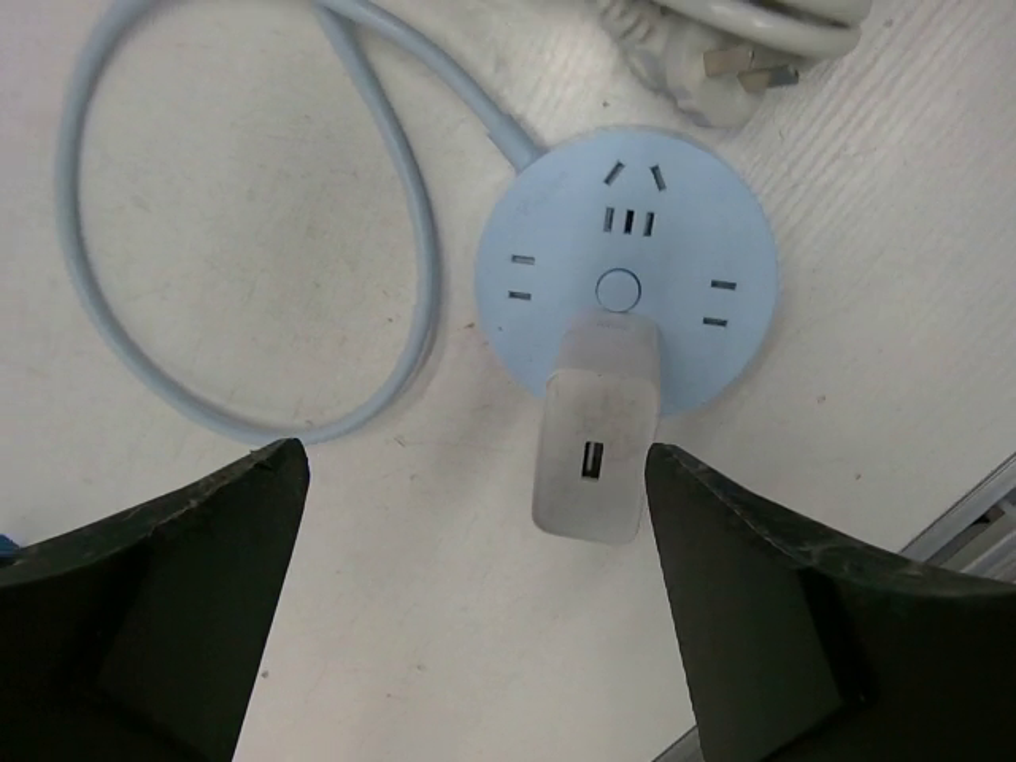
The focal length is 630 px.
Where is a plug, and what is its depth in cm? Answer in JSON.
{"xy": [600, 408], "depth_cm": 16.7}
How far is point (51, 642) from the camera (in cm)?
6.7
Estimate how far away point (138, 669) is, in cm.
8.3
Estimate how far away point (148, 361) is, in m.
0.298
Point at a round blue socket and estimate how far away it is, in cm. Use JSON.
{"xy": [626, 221], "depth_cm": 19.9}
